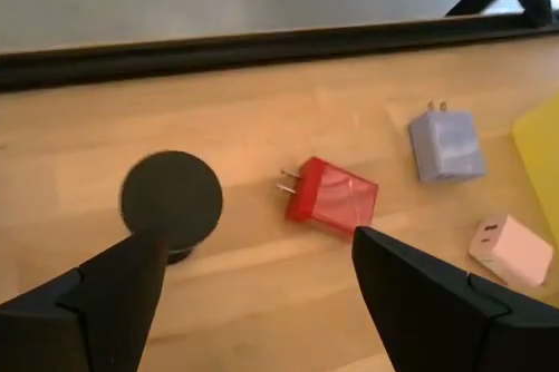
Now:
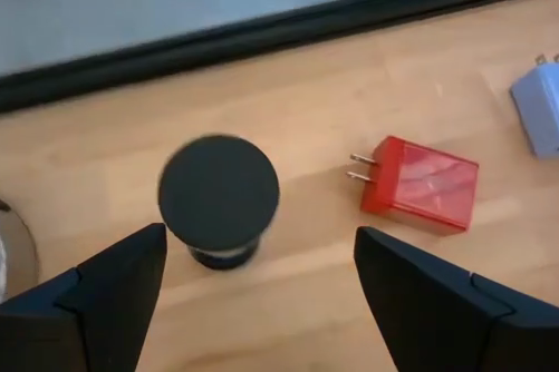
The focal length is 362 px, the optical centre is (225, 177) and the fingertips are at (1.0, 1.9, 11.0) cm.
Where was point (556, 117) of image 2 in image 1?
[436, 154]
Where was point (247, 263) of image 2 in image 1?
[185, 259]
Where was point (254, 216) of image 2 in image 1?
[201, 224]
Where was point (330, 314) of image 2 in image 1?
[251, 306]
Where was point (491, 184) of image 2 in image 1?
[387, 201]
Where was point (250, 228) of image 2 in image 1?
[200, 231]
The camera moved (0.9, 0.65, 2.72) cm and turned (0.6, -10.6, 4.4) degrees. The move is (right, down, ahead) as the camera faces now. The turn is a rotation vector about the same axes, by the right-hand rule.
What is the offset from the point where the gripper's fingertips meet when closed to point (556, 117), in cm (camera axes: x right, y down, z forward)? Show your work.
In image 1: (436, 154)
Lens distortion: small, but there's too little parallax to triangulate reliably
Depth by eye ~ 22.6 cm
Right of the camera ~ 20.9 cm
Down from the camera ~ -3.8 cm
Offset = (right, down, depth) - fingertips = (20.9, -3.8, 22.6) - (1.0, 1.9, 11.0) = (19.9, -5.7, 11.6) cm
Between the fingers? no
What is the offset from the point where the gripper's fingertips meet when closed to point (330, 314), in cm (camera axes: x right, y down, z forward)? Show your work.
In image 1: (251, 306)
Lens distortion: small
With the camera's turn undone = (251, 306) rotated by (-0.6, 10.6, -4.4) degrees = (331, 310)
Disparity in y = 310 - 314 = -4 px, too small to triangulate
Depth by eye ~ 21.2 cm
Right of the camera = (x - centre x) * depth / focal length = (330 - 225) * 21.2 / 362 = 6.1 cm
Down from the camera = (y - centre y) * depth / focal length = (314 - 177) * 21.2 / 362 = 8.0 cm
Offset = (right, down, depth) - fingertips = (6.1, 8.0, 21.2) - (1.0, 1.9, 11.0) = (5.1, 6.1, 10.2) cm
Between the fingers? no
